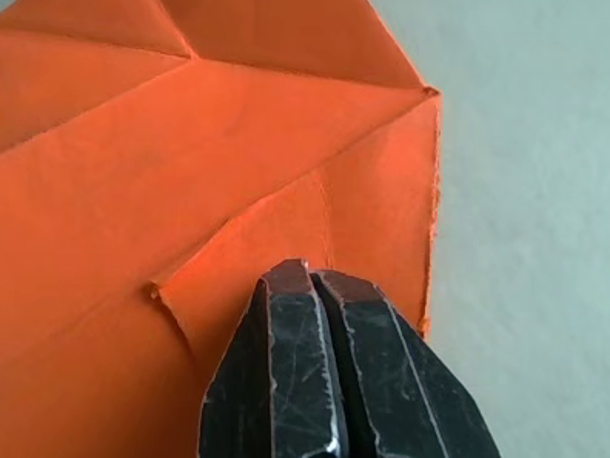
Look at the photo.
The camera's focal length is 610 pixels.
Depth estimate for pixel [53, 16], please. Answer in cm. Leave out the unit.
13.4
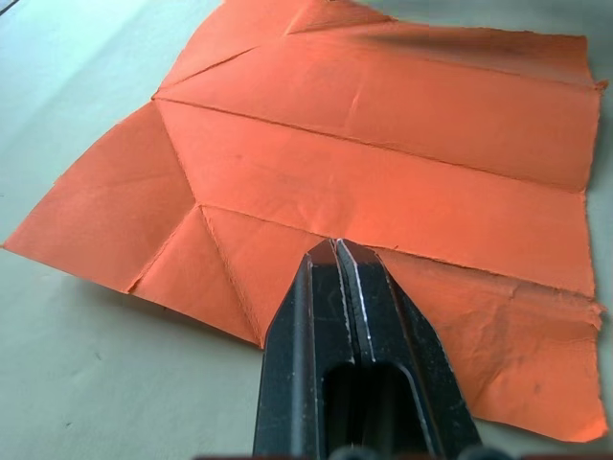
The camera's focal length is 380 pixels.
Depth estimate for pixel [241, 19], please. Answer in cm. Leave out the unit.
15.3
